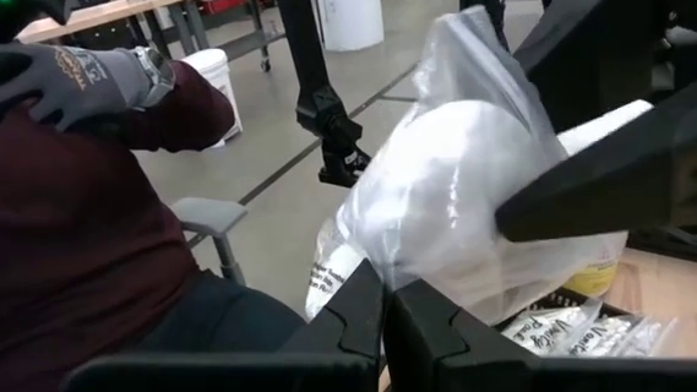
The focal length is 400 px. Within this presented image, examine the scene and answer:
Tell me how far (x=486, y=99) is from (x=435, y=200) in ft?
0.111

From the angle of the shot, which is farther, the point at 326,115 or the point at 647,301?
the point at 326,115

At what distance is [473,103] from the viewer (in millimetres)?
108

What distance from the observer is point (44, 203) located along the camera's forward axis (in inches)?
23.50

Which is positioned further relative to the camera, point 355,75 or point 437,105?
point 355,75

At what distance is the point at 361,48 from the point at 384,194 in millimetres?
4735

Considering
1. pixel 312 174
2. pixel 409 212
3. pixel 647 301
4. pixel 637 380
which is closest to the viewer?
pixel 637 380

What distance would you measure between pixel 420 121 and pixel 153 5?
129.11 inches

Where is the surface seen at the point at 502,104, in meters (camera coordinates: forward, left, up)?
(0.110, -0.042, 0.025)

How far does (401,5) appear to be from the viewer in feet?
17.953

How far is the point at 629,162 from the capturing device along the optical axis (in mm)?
86

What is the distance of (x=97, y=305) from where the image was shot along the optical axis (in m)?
0.625

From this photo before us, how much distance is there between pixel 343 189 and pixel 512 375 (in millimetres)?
2212

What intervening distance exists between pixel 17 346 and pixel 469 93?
2.441 feet

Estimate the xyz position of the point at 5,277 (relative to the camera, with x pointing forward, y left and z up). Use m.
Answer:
(0.559, 0.496, -0.118)

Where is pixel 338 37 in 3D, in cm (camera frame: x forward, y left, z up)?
(438.2, 10.8, 173.2)

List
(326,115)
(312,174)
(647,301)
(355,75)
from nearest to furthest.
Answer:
(647,301) → (326,115) → (312,174) → (355,75)

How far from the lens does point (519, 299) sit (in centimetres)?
11.4

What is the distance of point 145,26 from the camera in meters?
3.063

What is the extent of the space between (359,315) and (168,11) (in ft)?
11.762

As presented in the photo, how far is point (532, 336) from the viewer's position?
1.194ft

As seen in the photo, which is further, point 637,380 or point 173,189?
point 173,189

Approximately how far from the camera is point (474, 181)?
0.101 m
